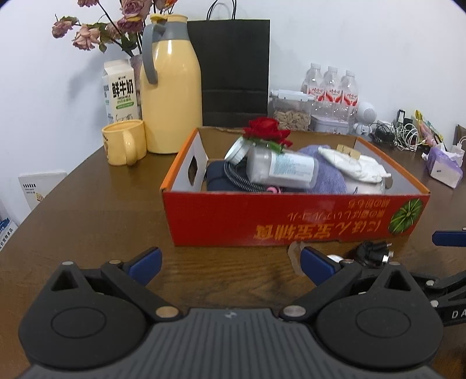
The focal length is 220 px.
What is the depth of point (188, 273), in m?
0.198
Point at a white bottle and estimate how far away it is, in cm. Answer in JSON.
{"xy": [280, 169], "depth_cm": 24.7}
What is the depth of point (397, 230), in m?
0.222
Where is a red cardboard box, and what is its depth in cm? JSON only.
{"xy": [291, 216], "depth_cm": 20.1}
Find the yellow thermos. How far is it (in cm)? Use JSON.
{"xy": [170, 87], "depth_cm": 38.3}
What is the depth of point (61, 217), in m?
0.259
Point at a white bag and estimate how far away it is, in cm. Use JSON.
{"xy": [352, 166], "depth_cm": 24.4}
